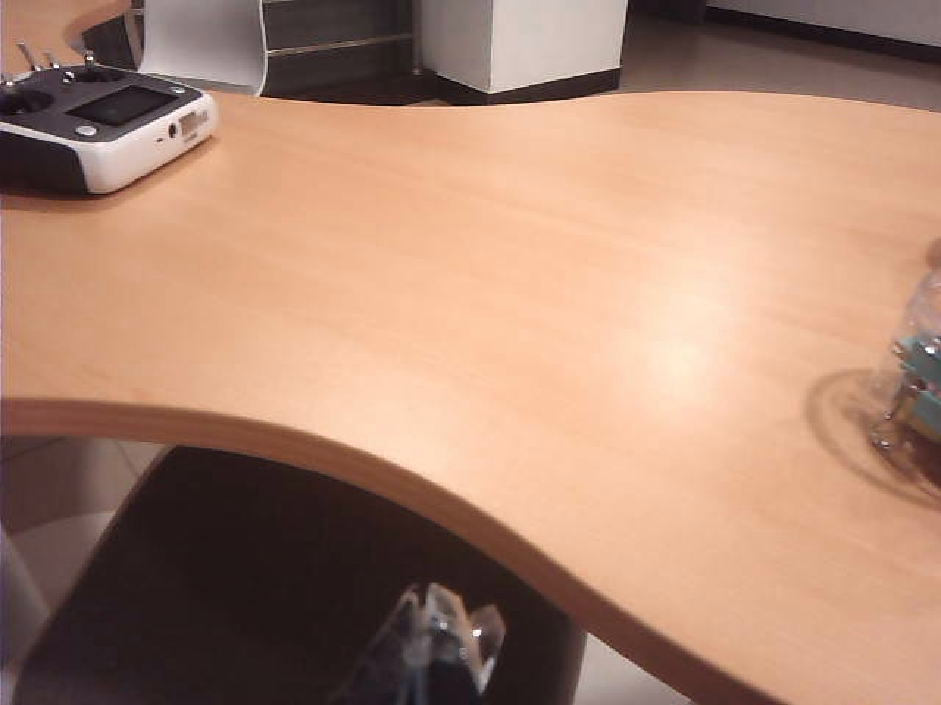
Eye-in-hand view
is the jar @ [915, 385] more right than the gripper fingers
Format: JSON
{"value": true}
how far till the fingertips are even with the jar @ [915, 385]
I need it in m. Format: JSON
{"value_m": 0.192}
